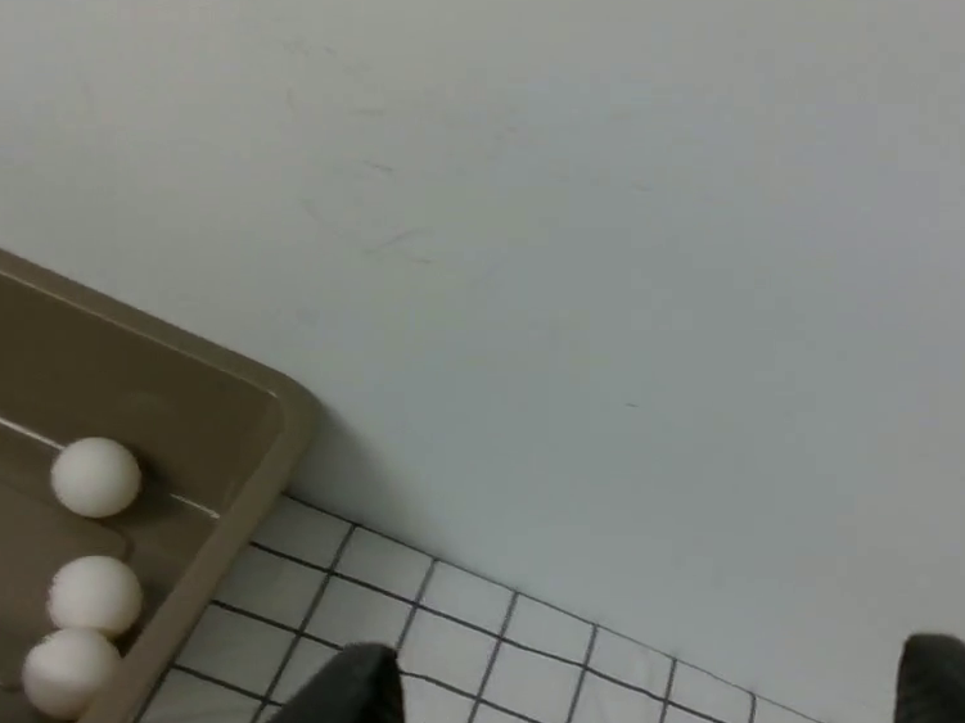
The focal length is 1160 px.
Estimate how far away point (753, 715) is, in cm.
59.1
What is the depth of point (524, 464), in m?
0.531
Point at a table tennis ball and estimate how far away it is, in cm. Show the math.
Position in the image: (95, 468)
Edges: (95, 438), (95, 518)
Apparent span = 518 - 438 = 80 px
Real span ≈ 3.5 cm
Depth = focal length * real span / apparent span = 1160 * 3.5 / 80 = 50.8 cm
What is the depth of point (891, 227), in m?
0.407
